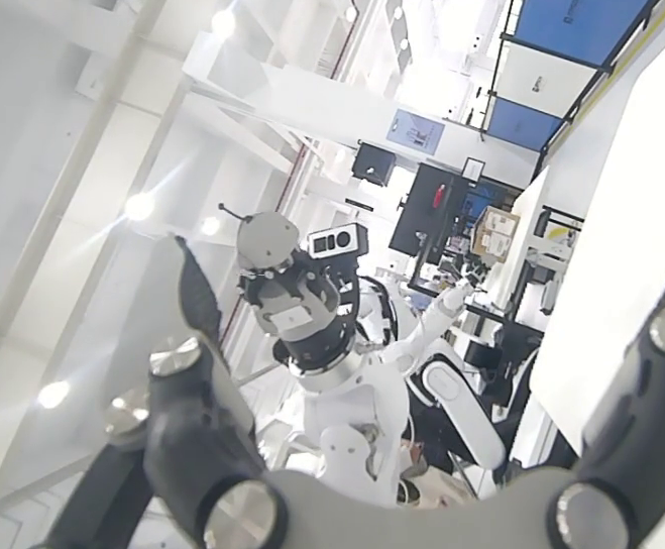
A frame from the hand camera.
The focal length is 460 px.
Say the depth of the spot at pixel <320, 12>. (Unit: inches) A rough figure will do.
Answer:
189 in
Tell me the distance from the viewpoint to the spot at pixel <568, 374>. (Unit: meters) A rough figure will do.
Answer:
0.58 m
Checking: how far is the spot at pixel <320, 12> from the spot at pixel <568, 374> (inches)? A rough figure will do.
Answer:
206 in
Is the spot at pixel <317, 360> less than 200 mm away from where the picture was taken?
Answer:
no
